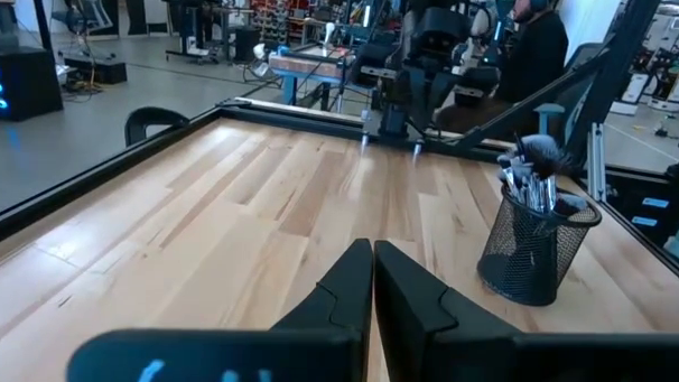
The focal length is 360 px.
### Quick one: pixel (36, 75) nearer the lens than pixel (380, 75)? Return a boolean.
false

### Can you tell if pixel (235, 162) is more than 0.3 meters away from the camera? Return a boolean.
true

### Tell me the distance from the camera to pixel (70, 104).
3.45 meters

### Estimate the true distance between pixel (426, 24) and pixel (380, 75).
0.08 meters

### Does pixel (426, 24) or pixel (136, 100) sit farther from the camera?
pixel (136, 100)

### Tell me how far into the scene pixel (222, 75) sits, measured from the camera.
5.04 meters

